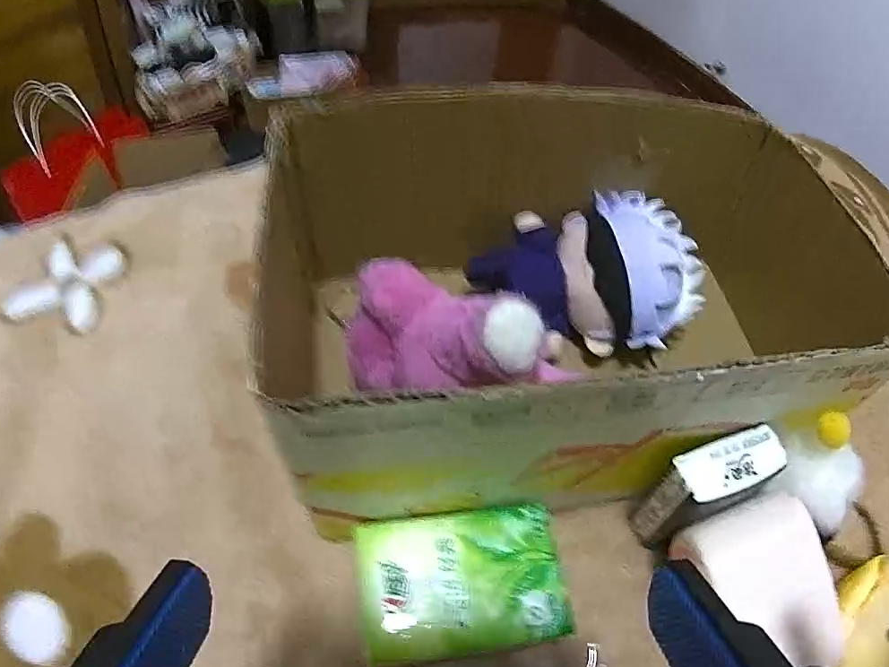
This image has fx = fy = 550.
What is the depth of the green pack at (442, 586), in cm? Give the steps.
Actual span ≈ 7.4 cm
Endpoints: (360, 596), (561, 572)
Span in the image = √((561 - 360)² + (596 - 572)²) = 202 px
Depth = focal length · actual span / span in the image = 550 · 7.4 / 202 = 20.1 cm
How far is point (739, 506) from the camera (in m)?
0.19
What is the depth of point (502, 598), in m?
0.19
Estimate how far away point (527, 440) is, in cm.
16.2
